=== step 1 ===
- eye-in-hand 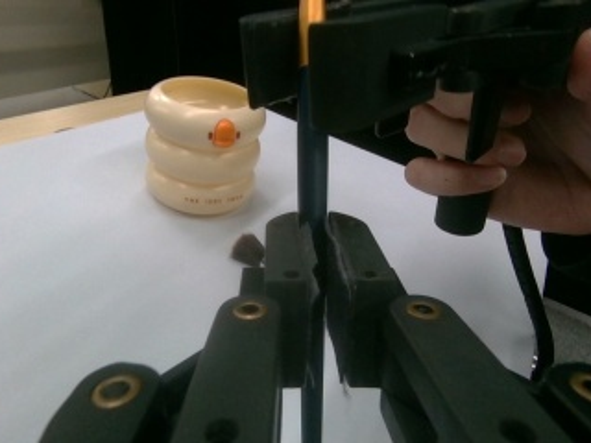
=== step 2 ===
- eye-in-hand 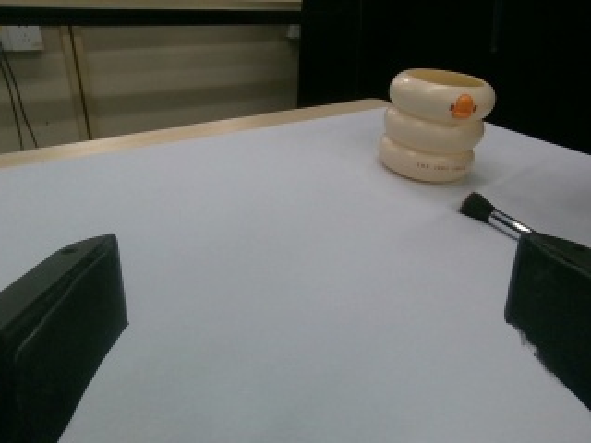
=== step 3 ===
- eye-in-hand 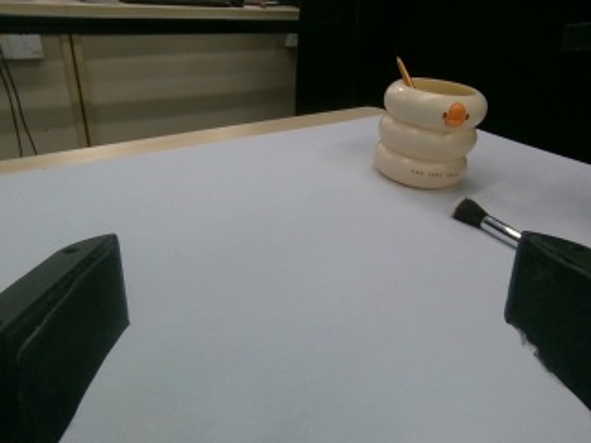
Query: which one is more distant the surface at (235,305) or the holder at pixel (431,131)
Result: holder at pixel (431,131)
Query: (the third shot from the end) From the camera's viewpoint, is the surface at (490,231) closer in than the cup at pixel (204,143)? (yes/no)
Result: no
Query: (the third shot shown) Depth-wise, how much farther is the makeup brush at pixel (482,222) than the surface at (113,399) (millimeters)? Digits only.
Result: 179
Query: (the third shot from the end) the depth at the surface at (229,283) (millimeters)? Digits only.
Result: 298
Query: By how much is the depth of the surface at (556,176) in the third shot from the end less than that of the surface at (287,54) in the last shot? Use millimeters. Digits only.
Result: 1626
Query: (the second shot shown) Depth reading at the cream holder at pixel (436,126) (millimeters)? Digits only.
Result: 394
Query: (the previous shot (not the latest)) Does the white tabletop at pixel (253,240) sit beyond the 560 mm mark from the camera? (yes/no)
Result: no
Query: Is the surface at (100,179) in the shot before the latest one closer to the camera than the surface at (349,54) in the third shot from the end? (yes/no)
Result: no
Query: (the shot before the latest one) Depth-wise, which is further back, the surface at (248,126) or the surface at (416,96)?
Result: surface at (248,126)
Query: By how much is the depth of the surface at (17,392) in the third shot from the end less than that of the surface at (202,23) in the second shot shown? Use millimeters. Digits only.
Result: 904
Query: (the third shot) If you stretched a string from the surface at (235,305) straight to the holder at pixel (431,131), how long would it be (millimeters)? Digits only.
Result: 267
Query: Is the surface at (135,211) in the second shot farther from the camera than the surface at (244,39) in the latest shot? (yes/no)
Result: no
